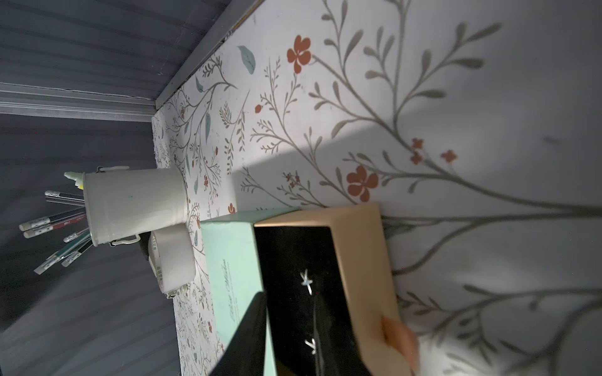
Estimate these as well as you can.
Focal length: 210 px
Prompt: how should the end effector move to reach the mint-green box lid at column 243, row 256, relative to itself
(A) 0.028 metres to the left, 0.003 metres up, 0.025 metres forward
(B) 0.028 metres to the right, 0.003 metres up, 0.025 metres forward
Response: (A) 0.028 metres to the left, 0.003 metres up, 0.025 metres forward

